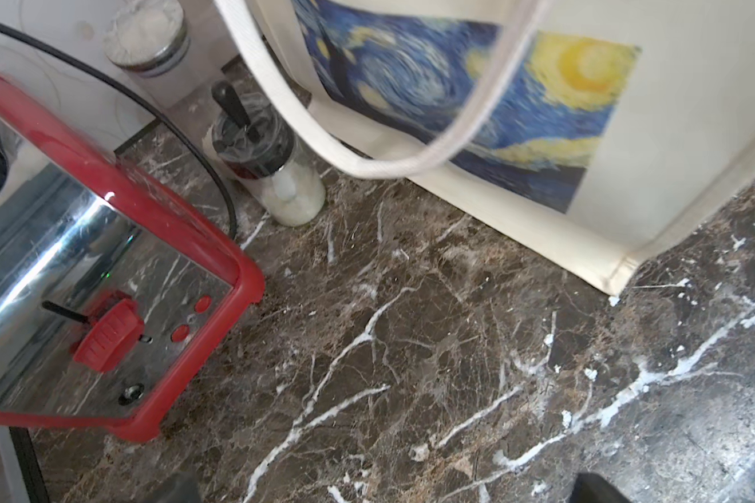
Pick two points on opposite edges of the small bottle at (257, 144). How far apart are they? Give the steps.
Physical size ≈ 13.9 cm
Edges: (212, 92), (316, 214)
Apparent size = √((316 - 212)² + (214 - 92)²) = 160 px
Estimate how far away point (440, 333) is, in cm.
34.1
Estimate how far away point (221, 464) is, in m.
0.338
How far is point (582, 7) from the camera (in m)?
0.166
